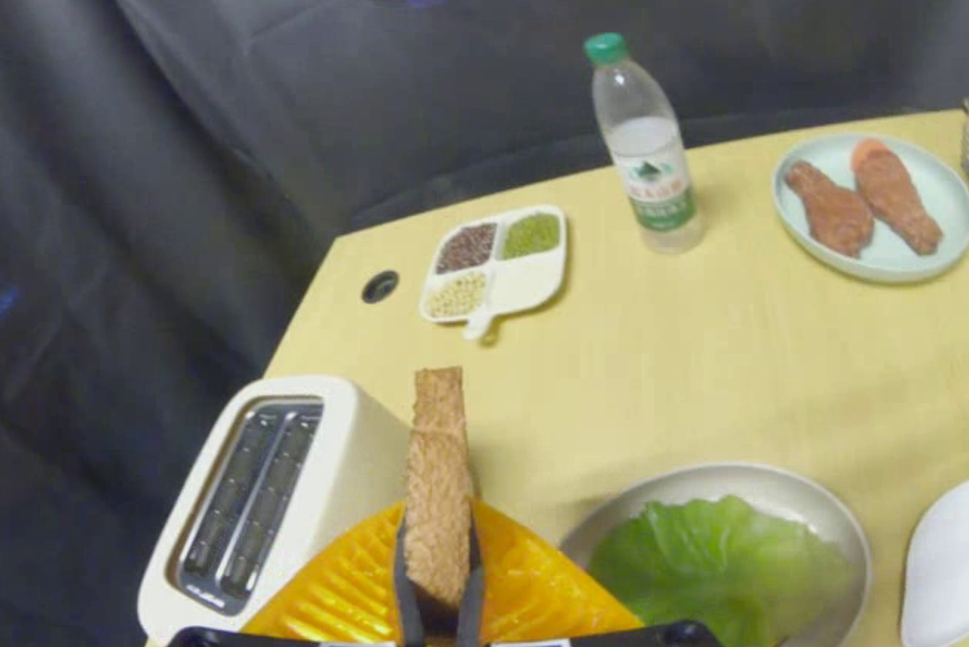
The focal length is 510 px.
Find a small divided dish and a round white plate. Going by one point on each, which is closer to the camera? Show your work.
Small divided dish: at (517, 281), depth ≈ 47.9 cm
Round white plate: at (784, 494), depth ≈ 22.9 cm
Compare the depths: 22.9 < 47.9
Answer: round white plate
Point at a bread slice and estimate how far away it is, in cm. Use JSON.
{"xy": [428, 528], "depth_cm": 10.4}
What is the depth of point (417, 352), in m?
0.50
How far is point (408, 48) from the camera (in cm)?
53.6
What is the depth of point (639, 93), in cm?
31.8
